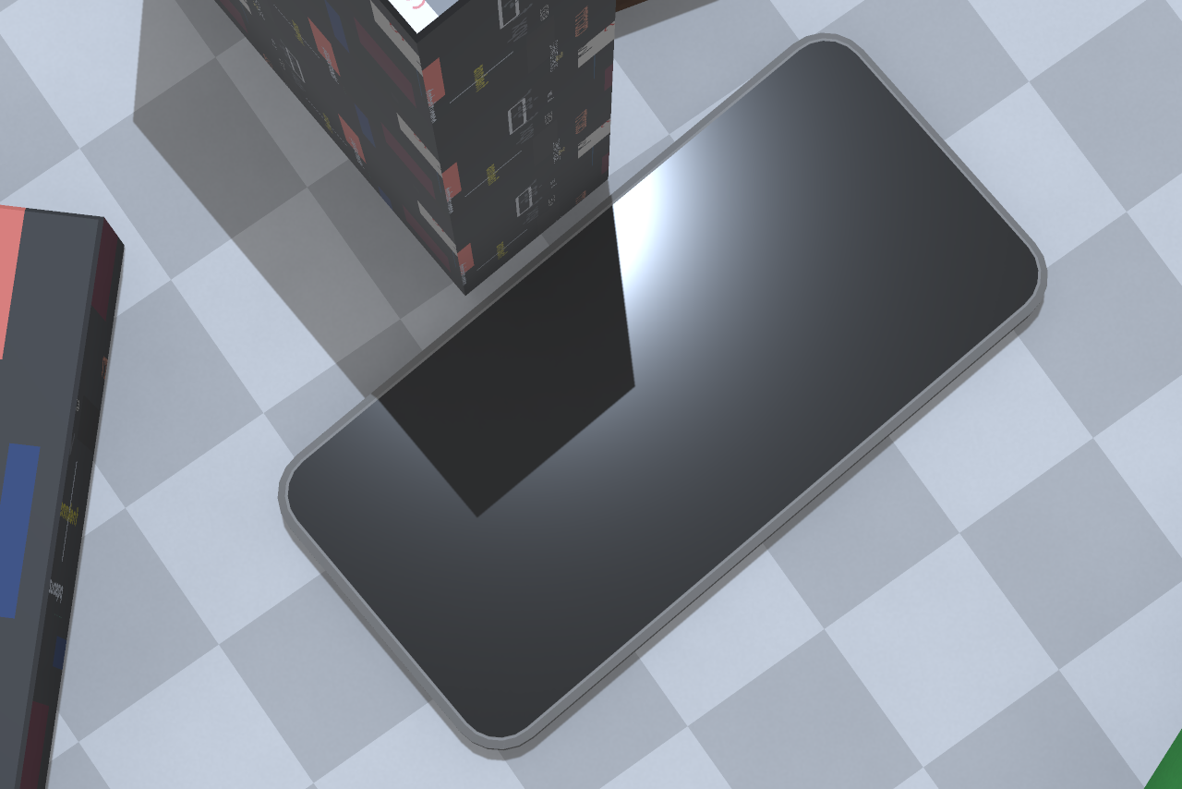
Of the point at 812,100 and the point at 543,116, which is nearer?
the point at 543,116

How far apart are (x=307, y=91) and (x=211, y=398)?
61 mm

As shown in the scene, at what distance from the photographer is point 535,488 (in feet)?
1.804

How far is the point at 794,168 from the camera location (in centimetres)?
56.0

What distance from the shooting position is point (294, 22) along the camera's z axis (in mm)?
490

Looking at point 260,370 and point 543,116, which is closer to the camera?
point 543,116

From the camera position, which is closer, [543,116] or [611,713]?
[543,116]

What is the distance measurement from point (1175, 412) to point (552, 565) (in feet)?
0.398

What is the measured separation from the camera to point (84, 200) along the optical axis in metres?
0.567

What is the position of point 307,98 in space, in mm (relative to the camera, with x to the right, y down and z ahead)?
(-53, -55, 553)

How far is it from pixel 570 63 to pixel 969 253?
121 millimetres

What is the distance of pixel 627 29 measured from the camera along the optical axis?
0.573 metres

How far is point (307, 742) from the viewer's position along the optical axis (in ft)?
1.806

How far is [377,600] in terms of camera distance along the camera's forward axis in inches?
21.51

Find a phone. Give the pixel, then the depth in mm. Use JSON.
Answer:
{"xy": [661, 390], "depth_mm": 553}

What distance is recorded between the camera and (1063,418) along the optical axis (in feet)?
1.840

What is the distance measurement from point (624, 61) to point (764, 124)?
3.1 cm

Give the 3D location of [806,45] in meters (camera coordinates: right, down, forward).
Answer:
(0.041, -0.066, 0.564)
